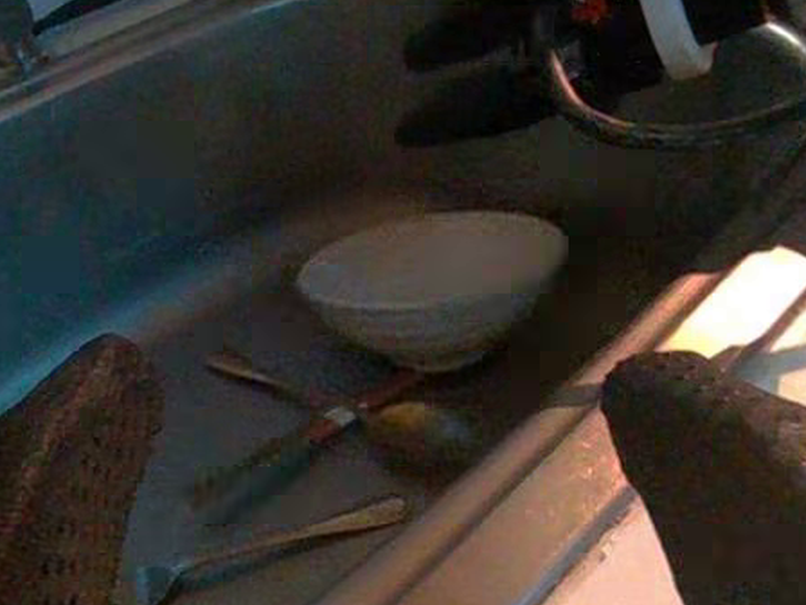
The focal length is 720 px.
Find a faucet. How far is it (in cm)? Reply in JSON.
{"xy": [4, 8], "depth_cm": 40.4}
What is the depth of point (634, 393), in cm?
9.5
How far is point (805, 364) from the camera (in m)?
0.179
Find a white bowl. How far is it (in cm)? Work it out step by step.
Position in the image: (394, 312)
Edges: (322, 317), (558, 267)
Size in pixels = sqrt((558 - 322)^2 + (317 - 267)^2) = 241 px
Physical size ≈ 14.1 cm
Distance from the camera = focal length * physical size / size in pixels = 720 * 14.1 / 241 = 42.1 cm
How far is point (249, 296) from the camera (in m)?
0.529
